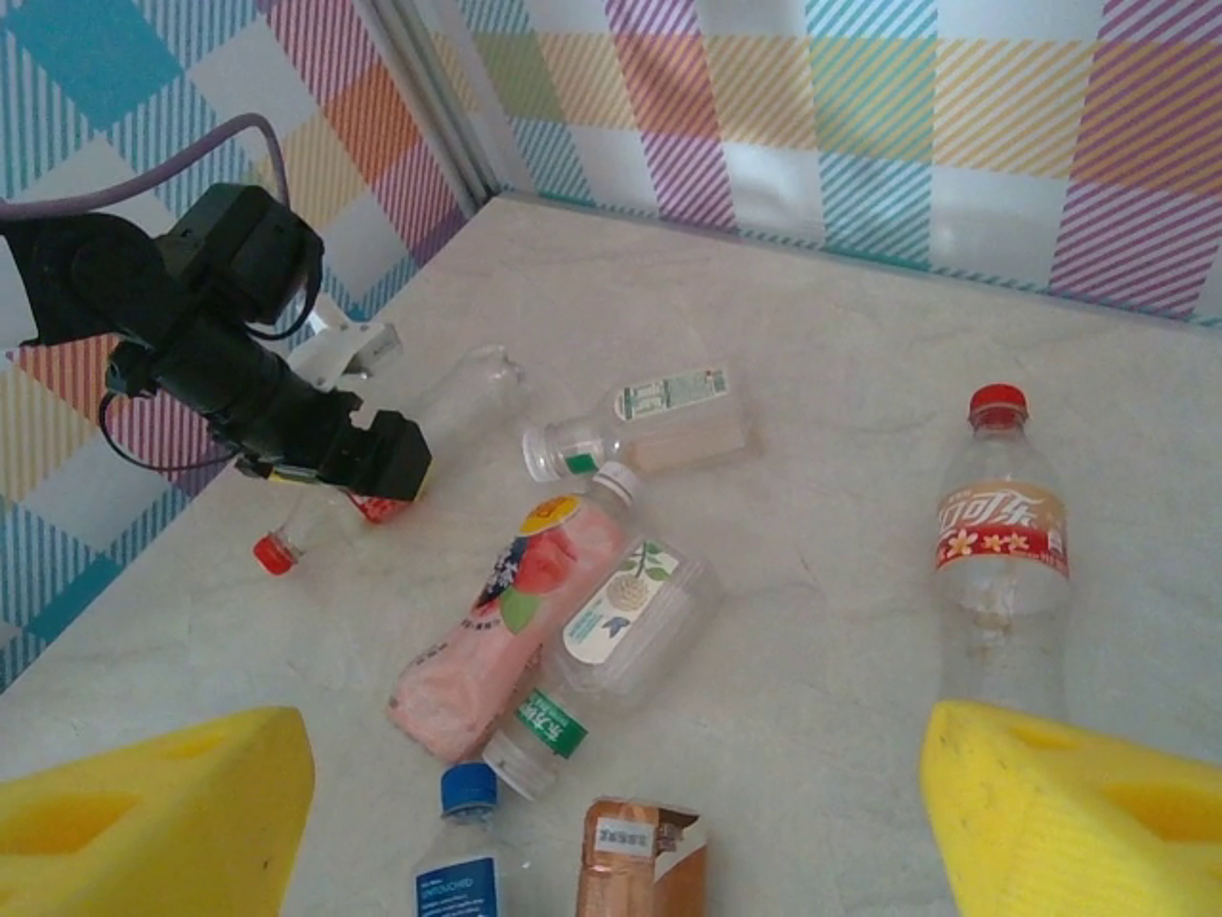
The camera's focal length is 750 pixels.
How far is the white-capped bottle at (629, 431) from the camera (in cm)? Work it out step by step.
Real span ≈ 15.4 cm
Opposite edges: (526, 457), (743, 403)
Span in the image = √((743 − 526)² + (457 − 403)²) = 224 px
Depth = focal length × real span ÷ span in the image = 750 × 15.4 ÷ 224 = 51.6 cm
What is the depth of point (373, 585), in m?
0.556
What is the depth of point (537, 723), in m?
0.403
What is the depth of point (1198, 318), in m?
0.491
